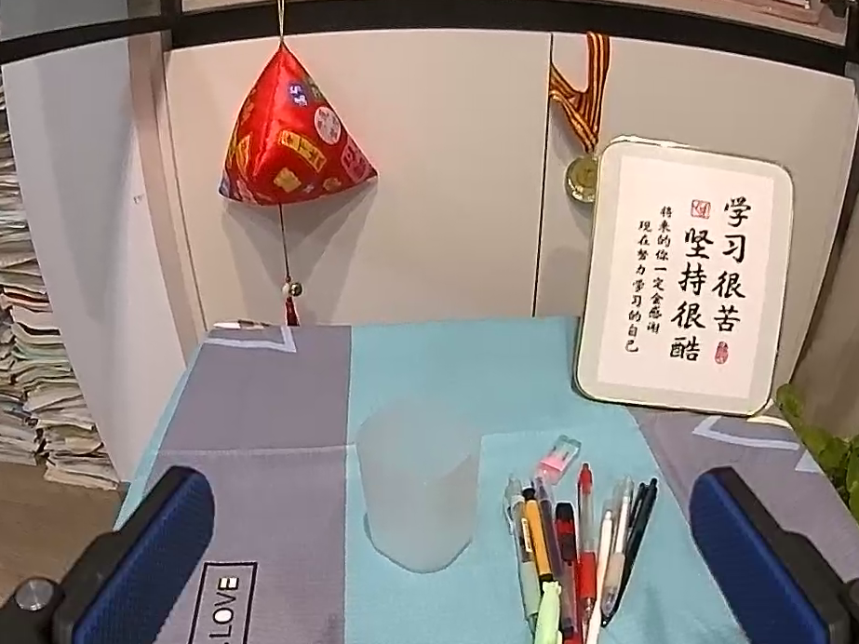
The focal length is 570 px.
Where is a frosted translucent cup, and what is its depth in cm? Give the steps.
Pixel: (417, 450)
Edge pixels: (362, 482), (476, 489)
Size in the image = √((476 − 362)² + (489 − 482)²) = 114 px
Real size ≈ 6.9 cm
Distance from the camera = focal length × real size ÷ size in the image = 570 × 6.9 ÷ 114 = 34.5 cm
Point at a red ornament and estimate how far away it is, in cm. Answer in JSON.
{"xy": [293, 153], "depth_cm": 59.0}
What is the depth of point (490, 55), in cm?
67.5
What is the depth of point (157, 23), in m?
0.58
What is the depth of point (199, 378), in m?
0.52
